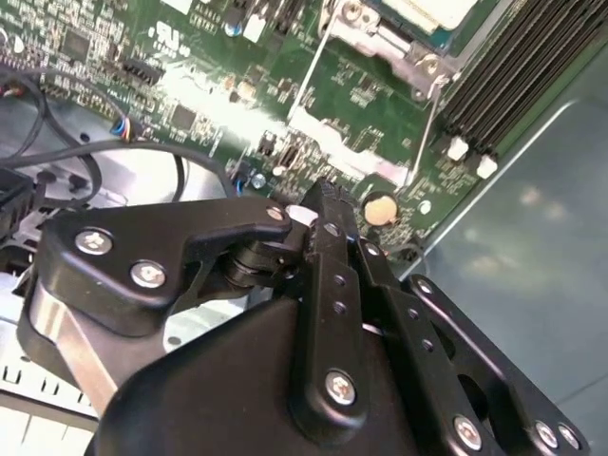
Q1. Between the spot at pixel (69, 86) and the silvery cpu cover at (381, 40), how far is it?
A1. about 6 in

Q2. Between the spot at pixel (147, 70) and the spot at pixel (598, 227), how far is it?
A2. about 8 in

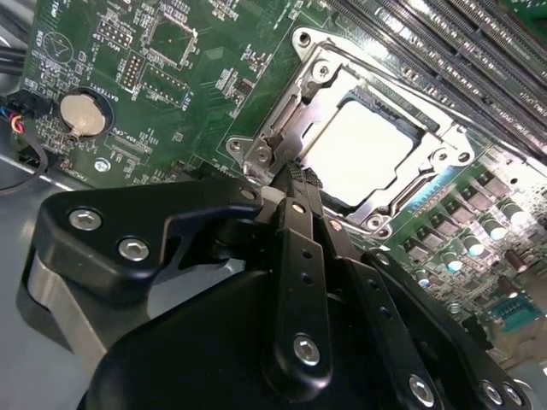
Q3. Between the cover at (444, 155) and the spot at pixel (161, 228), how far is it?
A3. about 5 in

Q4. Between the spot at pixel (66, 202) and the spot at pixel (450, 147), how far is it?
A4. about 6 in

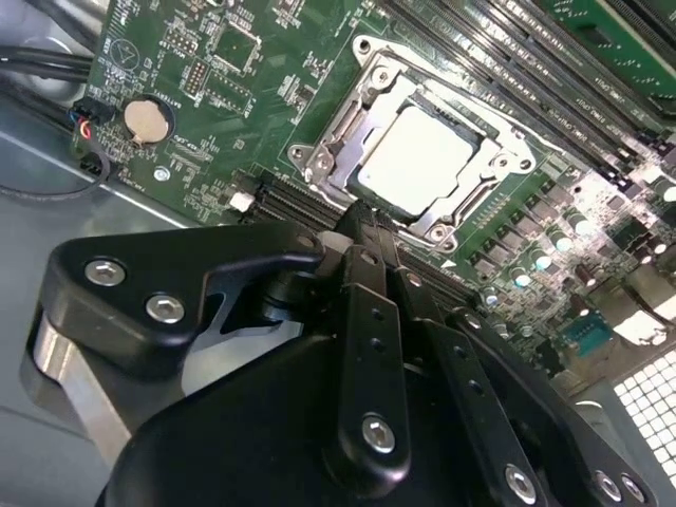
Q5. Between the spot at pixel (531, 60) and the cpu cover at (364, 100), how far is it?
A5. about 3 in

Q6. Between the pale beige-silver cpu at (428, 151) and the spot at pixel (361, 332), how far is it?
A6. about 5 in

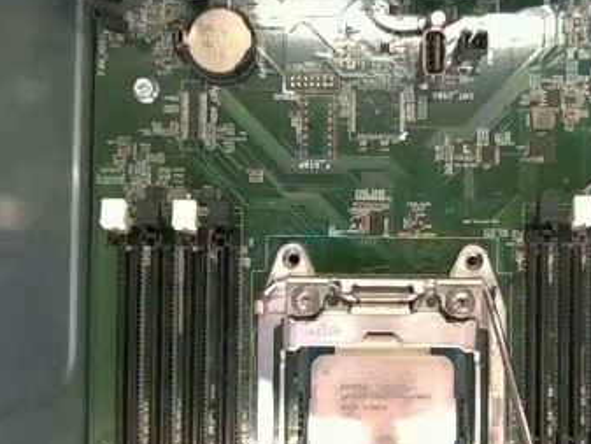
Q7. Between the cpu cover at (270, 408) and the spot at pixel (484, 222), how far is it?
A7. about 3 in

Q8. Between the green motherboard at (327, 127) and the spot at pixel (269, 379), how far is it?
A8. about 3 in

